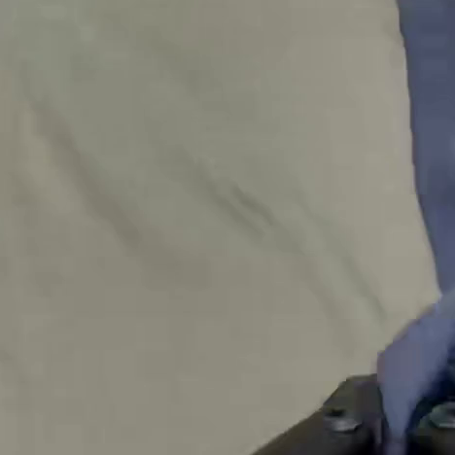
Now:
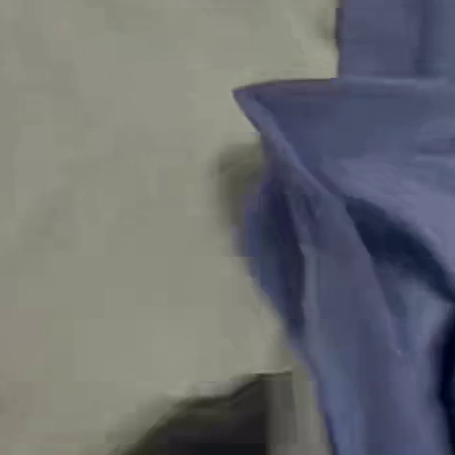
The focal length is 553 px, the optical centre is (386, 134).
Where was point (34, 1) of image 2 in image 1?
[99, 261]
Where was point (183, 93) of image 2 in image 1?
[262, 348]
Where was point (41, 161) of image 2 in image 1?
[161, 438]
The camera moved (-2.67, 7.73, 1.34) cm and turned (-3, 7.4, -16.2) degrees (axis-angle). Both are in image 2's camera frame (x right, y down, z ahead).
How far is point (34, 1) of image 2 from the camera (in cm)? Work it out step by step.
Same point in image 1: (99, 261)
Lens distortion: too large to triangulate
Estimated depth ≈ 25.7 cm
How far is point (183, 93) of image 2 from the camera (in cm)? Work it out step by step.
Same point in image 1: (262, 348)
Lens distortion: too large to triangulate
Estimated depth ≈ 21.4 cm
